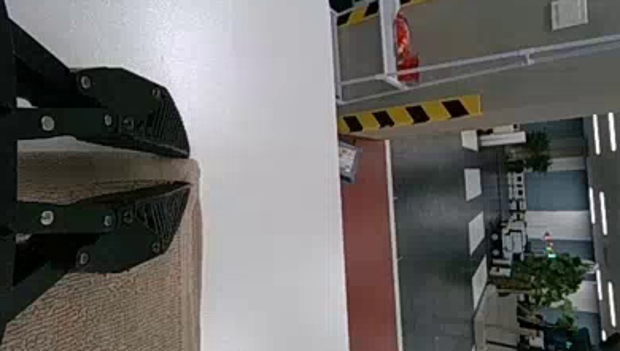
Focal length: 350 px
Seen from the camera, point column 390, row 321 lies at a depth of 267 centimetres.
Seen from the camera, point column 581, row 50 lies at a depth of 138 centimetres.
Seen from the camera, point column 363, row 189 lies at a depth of 239 centimetres.
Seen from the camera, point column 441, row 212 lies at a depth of 440 centimetres.
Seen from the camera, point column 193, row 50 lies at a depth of 23 centimetres.
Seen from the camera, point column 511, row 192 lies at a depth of 1275 centimetres.
